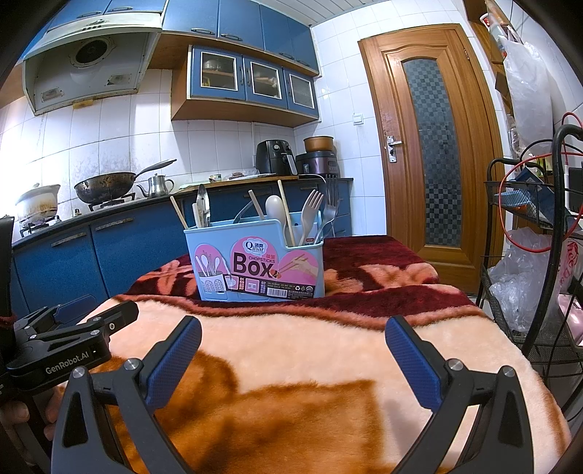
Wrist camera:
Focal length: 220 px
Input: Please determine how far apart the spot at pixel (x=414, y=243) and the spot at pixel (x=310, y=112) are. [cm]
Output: 125.2
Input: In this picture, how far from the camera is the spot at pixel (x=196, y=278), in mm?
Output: 309
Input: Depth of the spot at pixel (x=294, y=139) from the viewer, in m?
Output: 1.836
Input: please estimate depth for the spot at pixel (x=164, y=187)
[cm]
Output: 107.1
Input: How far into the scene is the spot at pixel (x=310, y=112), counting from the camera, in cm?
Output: 151.5
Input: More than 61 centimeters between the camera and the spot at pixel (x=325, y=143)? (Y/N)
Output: Y
